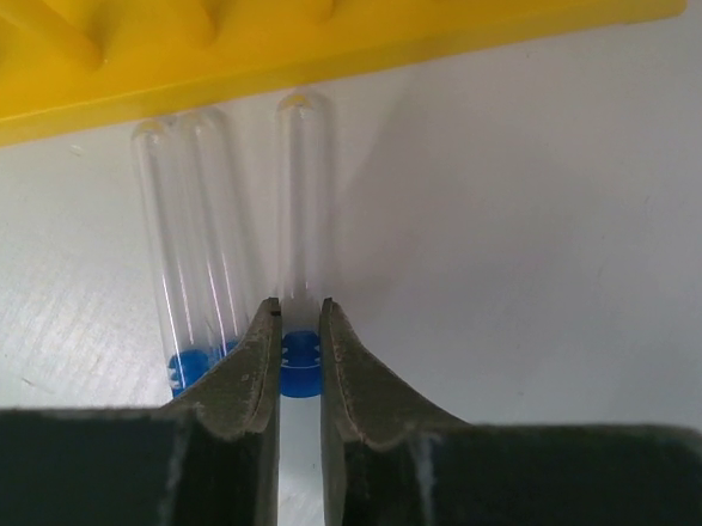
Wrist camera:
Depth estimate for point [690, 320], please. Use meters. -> 0.155m or so.
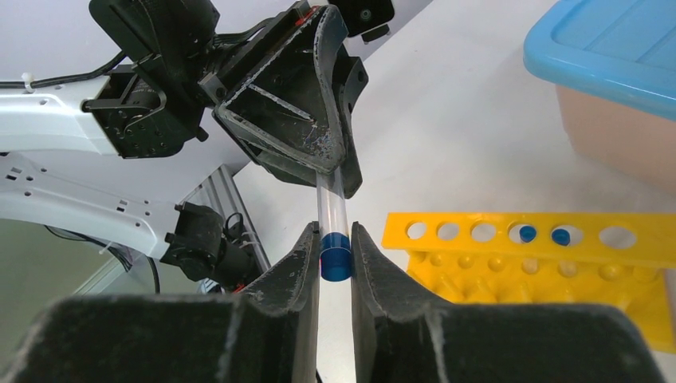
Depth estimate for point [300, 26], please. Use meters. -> 0.206m or so.
